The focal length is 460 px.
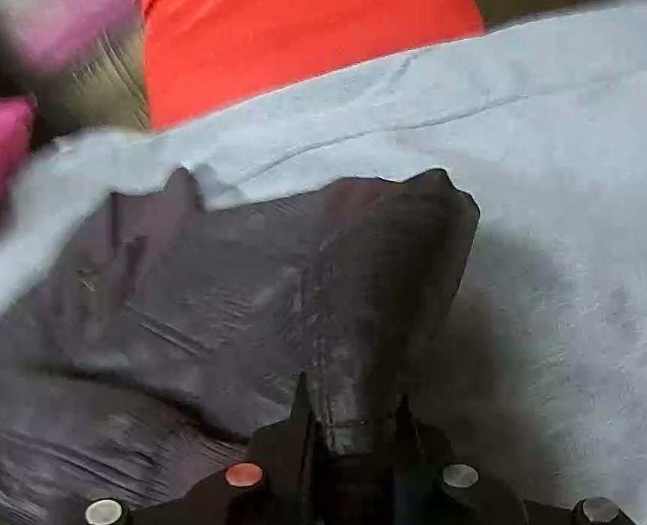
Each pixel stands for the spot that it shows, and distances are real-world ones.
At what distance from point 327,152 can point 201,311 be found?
129 mm

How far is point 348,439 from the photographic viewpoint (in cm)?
9.1

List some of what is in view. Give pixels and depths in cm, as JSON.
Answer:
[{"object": "jacket", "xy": [200, 303], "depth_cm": 22.5}]

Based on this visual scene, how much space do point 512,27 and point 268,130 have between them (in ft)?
0.65

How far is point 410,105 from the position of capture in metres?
0.28

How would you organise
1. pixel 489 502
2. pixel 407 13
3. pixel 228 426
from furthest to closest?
pixel 407 13 → pixel 228 426 → pixel 489 502

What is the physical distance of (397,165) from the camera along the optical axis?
24.8 cm

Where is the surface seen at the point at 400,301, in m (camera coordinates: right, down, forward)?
(0.018, 0.009, 0.106)

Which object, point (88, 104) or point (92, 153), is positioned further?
point (88, 104)

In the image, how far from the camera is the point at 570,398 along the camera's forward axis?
0.13m

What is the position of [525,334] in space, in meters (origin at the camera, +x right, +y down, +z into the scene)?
(0.073, 0.026, 0.155)

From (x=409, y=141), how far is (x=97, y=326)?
0.22 metres

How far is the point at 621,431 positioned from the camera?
0.12m

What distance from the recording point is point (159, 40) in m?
0.48

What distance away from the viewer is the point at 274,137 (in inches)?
12.72

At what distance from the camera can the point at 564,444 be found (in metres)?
0.13

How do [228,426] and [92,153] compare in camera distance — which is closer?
[228,426]

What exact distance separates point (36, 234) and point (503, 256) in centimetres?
40.0
